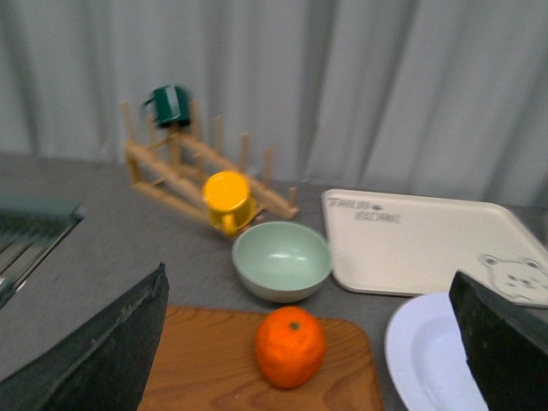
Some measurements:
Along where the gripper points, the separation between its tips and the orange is 148 mm.
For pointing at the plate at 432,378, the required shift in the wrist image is down.
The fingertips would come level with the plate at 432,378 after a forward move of 160 mm.
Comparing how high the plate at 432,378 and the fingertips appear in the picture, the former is lower.
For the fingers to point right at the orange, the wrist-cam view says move down.
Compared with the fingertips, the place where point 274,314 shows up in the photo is lower.
